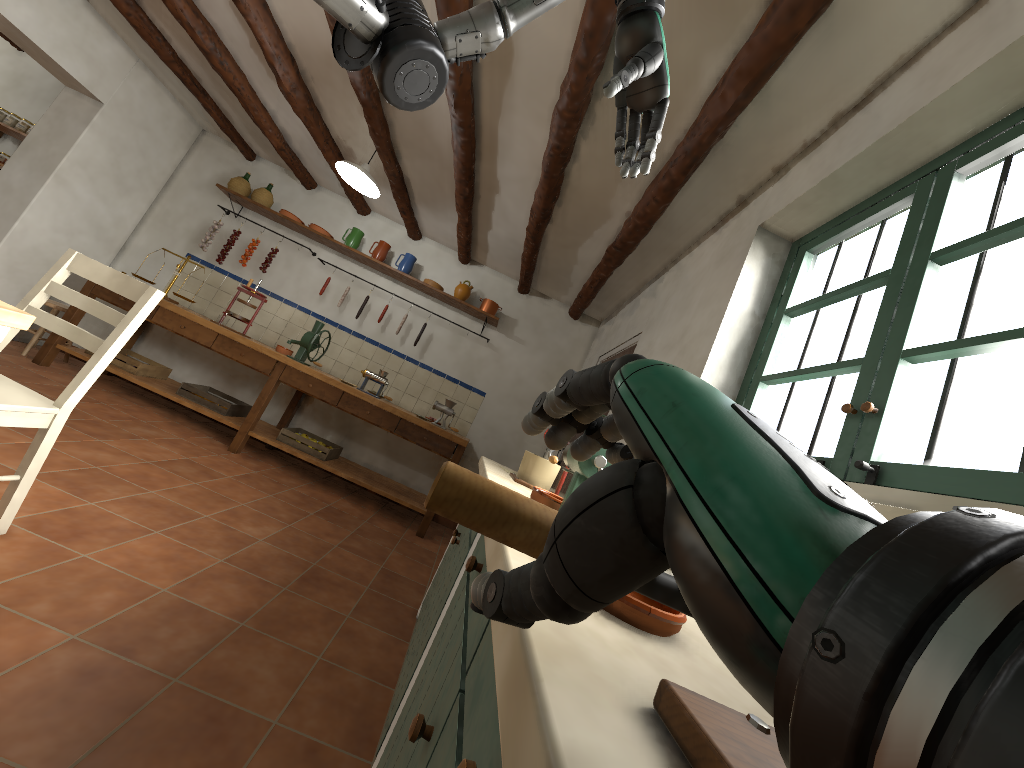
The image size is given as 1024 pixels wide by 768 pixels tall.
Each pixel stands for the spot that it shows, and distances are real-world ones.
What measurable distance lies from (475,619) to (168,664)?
112.6 cm

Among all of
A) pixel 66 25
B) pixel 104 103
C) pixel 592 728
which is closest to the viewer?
pixel 592 728

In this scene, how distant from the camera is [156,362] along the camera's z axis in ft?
11.068

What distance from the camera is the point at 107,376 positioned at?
3396 millimetres

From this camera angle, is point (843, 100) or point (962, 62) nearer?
point (962, 62)

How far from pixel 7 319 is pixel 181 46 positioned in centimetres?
323.3

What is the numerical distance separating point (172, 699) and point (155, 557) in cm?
70.6

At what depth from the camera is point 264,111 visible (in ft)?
9.818

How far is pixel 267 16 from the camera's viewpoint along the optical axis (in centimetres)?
207.1

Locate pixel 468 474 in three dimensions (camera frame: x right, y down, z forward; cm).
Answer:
(-2.3, 4.8, 19.8)

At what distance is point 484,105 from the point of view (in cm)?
204.5

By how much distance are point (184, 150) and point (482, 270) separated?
325.4cm

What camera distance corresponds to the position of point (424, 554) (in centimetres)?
270.4

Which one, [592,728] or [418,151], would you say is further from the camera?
[418,151]

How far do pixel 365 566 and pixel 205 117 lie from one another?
14.690ft

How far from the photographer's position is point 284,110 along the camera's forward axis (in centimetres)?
291.8

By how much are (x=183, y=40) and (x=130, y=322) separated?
9.131ft

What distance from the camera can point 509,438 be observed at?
378.6 cm

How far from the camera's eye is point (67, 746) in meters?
0.794

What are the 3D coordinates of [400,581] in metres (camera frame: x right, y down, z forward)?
(-0.648, 1.148, 2.152)

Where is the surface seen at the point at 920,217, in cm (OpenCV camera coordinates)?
(119.9, -48.9, 108.6)

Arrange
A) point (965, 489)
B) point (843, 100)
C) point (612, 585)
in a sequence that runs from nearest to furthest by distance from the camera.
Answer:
point (612, 585) < point (965, 489) < point (843, 100)

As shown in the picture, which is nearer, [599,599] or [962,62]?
[599,599]
